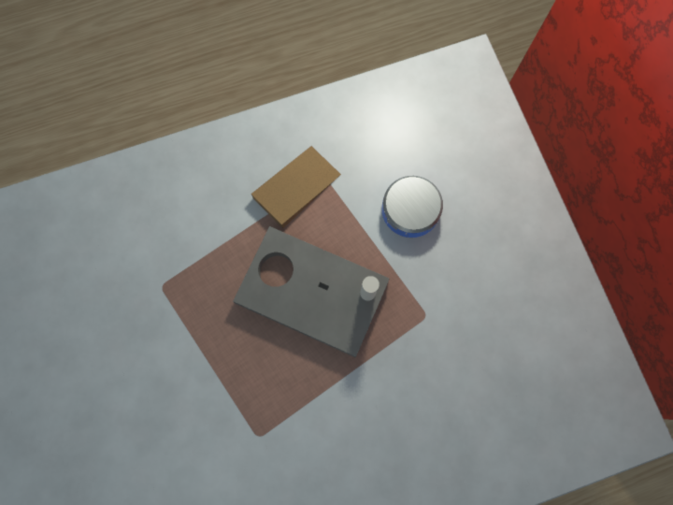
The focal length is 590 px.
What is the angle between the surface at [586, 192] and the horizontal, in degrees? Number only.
90
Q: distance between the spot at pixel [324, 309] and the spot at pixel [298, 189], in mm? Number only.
181
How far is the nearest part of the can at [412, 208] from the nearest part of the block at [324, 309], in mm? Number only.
68
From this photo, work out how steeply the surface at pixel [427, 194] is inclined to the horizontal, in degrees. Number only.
0
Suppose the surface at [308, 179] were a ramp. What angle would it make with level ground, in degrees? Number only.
10
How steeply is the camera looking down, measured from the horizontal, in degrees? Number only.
77
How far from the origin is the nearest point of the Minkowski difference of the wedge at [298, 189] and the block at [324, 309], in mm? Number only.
10
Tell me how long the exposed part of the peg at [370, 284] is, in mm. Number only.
68
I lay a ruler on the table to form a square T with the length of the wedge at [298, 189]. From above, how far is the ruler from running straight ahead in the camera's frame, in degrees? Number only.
44
